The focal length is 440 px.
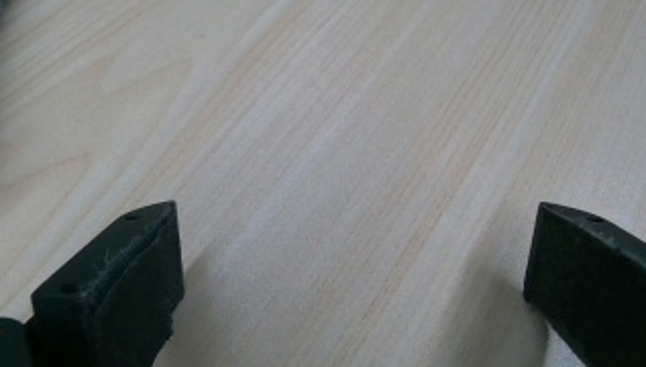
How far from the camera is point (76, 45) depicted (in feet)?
0.46

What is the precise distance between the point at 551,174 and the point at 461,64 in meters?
0.04

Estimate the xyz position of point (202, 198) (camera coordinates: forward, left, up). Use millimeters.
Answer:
(115, 32, -4)

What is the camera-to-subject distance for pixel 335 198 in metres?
0.12

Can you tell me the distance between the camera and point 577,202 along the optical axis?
0.386 feet

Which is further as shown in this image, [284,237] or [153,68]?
[153,68]

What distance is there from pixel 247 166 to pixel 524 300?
77 mm

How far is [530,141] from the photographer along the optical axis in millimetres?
127

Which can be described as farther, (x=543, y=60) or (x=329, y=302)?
(x=543, y=60)

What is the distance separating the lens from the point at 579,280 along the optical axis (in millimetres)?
78

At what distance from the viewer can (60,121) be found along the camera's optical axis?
12.7cm

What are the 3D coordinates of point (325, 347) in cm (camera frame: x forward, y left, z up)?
(9.8, 0.0, -3.7)

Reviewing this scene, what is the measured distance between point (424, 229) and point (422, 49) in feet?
0.20

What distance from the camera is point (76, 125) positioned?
0.413 feet

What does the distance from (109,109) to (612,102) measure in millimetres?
150

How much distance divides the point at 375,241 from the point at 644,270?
57mm

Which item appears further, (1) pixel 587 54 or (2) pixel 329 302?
(1) pixel 587 54

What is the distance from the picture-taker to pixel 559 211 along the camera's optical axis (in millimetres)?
85

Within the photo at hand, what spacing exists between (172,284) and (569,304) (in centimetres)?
7.4

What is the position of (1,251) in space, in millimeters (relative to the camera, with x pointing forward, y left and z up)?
(107, 80, -17)

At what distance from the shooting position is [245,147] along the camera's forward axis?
0.12 meters
